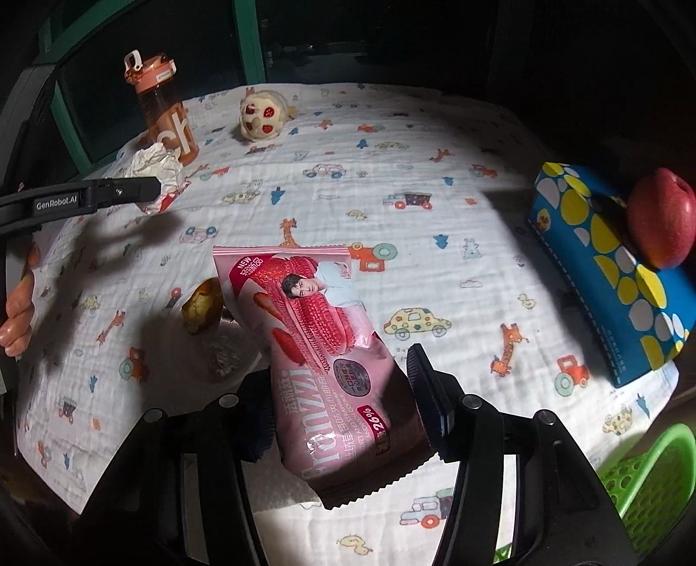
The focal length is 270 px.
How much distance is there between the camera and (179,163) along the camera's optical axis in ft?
0.531

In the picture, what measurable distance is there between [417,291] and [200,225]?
24.8 cm

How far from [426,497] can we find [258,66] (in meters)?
0.723

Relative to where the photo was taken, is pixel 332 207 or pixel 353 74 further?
pixel 353 74

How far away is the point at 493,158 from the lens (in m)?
0.349

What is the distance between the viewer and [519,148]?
1.258ft

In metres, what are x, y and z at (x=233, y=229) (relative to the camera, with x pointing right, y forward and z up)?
(-0.125, 0.266, 0.055)

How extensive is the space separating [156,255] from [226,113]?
1.390 ft

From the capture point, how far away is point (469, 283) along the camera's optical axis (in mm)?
218

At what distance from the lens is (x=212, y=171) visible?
0.344 m

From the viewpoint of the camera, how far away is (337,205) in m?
0.282

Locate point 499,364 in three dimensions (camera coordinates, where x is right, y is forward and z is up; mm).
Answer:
(112, 173, -63)

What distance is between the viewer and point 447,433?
65 millimetres

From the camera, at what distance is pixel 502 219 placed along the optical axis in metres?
0.266

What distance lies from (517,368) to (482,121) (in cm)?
51.5

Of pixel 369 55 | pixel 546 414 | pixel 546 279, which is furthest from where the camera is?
pixel 369 55

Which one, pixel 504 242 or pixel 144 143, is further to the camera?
pixel 144 143
